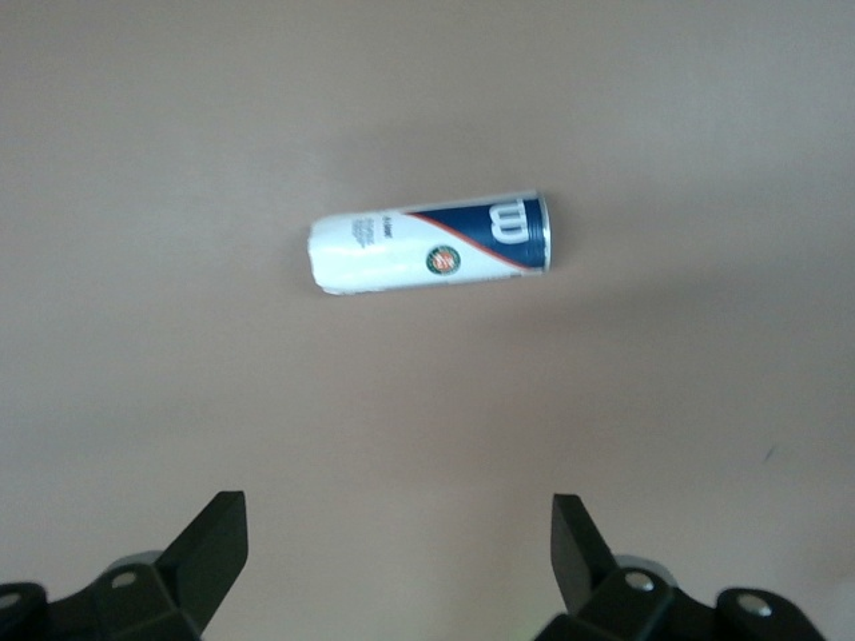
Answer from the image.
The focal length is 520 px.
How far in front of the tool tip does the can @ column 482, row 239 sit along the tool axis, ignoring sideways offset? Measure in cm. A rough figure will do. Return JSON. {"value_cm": 29}
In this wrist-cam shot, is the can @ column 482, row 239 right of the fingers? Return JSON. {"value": true}
